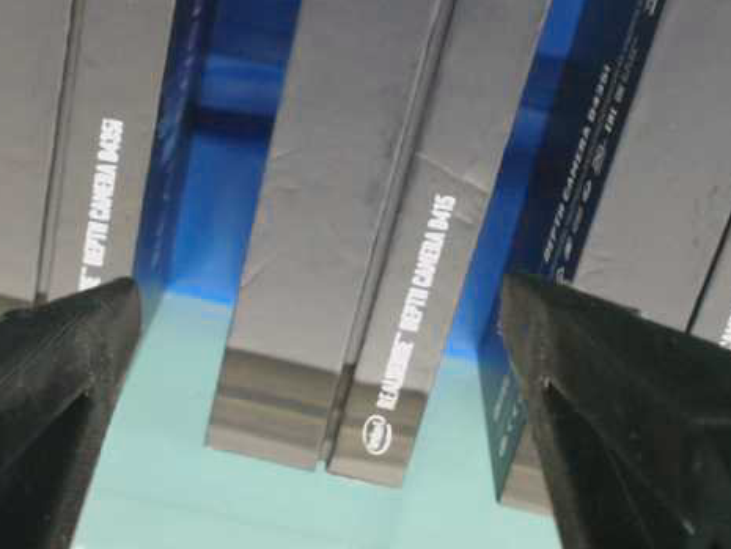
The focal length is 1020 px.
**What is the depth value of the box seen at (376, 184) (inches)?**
9.6

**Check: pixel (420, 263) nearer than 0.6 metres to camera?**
Yes

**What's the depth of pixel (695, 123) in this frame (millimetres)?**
238

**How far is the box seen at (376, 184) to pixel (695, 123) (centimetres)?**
7.5

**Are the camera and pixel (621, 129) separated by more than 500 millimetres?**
No

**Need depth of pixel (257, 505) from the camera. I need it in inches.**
14.3

